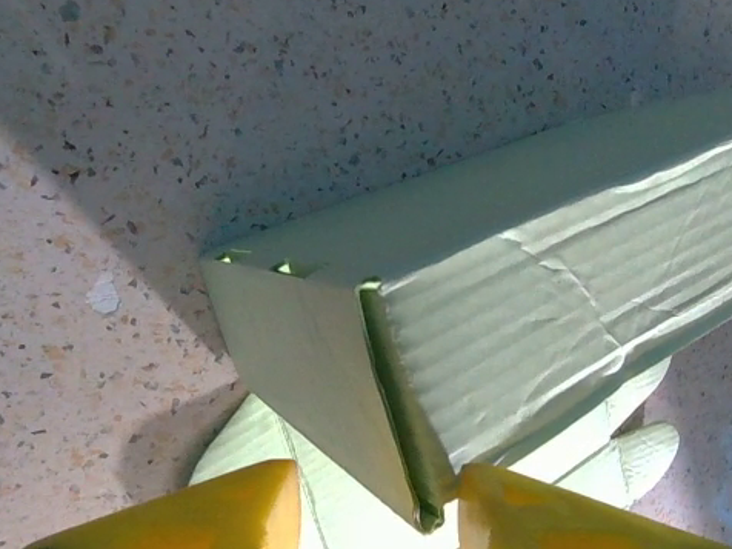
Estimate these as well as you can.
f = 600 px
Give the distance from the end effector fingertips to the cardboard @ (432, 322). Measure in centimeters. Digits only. 3
